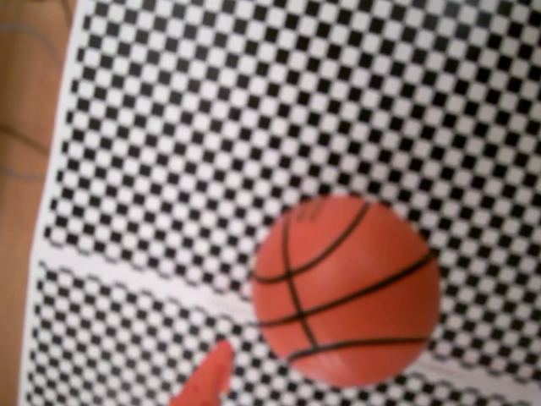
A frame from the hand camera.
1. From this photo, how wide is the basketball?
5.3 centimeters
2. What's the z-distance of the basketball from the camera?
7.4 centimeters
